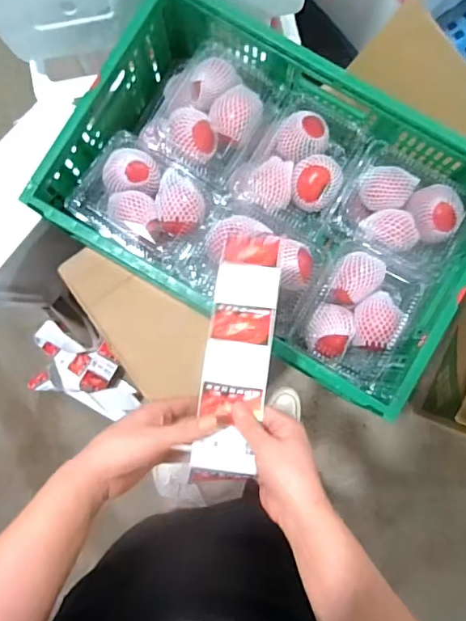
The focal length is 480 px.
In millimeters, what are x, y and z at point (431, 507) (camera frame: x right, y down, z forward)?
(532, 527, 1297)

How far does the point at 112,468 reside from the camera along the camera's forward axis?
0.402 metres

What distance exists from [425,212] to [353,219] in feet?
0.348

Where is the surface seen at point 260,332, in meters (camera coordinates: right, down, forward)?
(0.028, 0.022, 0.491)

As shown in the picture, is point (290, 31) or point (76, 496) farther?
point (290, 31)

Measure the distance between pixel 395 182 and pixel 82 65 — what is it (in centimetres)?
60.4

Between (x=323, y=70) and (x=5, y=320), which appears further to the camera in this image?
(x=5, y=320)

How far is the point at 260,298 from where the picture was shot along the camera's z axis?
1.636 ft

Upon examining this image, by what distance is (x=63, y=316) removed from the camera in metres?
1.308

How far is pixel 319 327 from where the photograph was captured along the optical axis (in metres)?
0.711

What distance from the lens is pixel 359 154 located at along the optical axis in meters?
0.750

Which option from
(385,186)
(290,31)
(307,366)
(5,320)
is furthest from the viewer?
(5,320)

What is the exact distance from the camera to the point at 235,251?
0.518m

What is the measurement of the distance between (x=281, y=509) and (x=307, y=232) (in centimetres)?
45.2

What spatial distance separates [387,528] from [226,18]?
1.248 metres

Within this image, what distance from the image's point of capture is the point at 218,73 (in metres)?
0.742

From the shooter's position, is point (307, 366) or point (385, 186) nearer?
point (307, 366)

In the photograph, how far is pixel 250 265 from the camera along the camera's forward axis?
19.91 inches

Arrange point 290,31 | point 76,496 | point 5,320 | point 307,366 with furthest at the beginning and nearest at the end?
point 5,320 > point 290,31 > point 307,366 > point 76,496

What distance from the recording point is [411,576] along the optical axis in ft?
4.266

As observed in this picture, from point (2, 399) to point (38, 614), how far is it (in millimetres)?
1036

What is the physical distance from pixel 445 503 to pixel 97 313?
104.3 centimetres

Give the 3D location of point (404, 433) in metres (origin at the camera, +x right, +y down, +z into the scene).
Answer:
(0.454, 0.326, 1.278)
